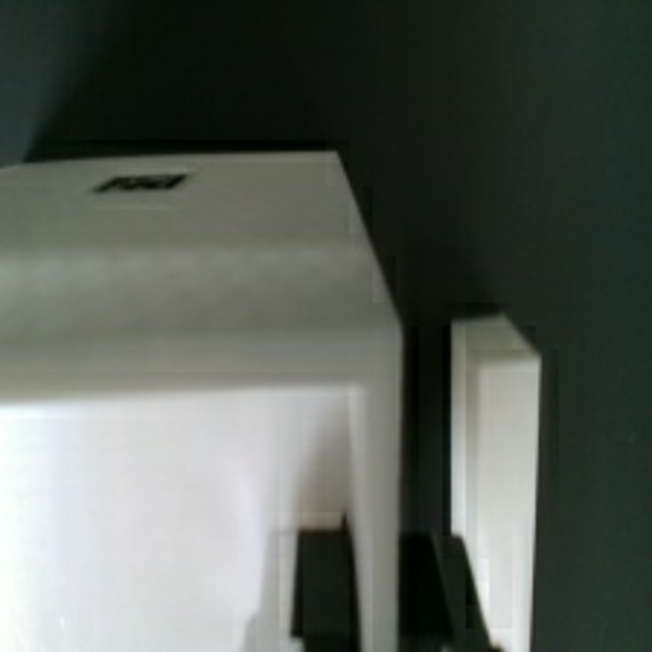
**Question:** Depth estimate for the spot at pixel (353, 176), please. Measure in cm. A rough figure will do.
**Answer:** 17 cm.

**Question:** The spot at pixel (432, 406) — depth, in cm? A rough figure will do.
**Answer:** 19 cm.

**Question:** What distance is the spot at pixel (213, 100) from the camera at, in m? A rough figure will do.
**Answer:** 0.16 m.

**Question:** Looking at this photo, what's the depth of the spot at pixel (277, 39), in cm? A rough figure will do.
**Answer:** 16 cm.

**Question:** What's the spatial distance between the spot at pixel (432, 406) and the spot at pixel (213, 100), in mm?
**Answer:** 107 mm.

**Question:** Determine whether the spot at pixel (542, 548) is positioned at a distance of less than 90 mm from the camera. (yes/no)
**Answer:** No.

